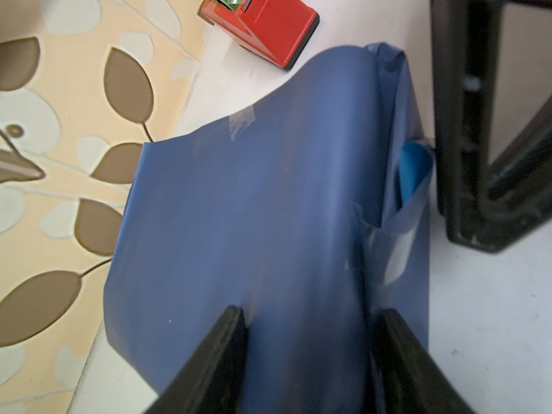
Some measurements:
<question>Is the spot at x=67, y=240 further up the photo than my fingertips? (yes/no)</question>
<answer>Yes.</answer>
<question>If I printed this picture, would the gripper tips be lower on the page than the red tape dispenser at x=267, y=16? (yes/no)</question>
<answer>Yes.</answer>
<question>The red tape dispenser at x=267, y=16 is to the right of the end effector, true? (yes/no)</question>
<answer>no</answer>
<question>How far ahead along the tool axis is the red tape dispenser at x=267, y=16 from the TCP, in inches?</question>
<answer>I'd say 8.7 in.</answer>
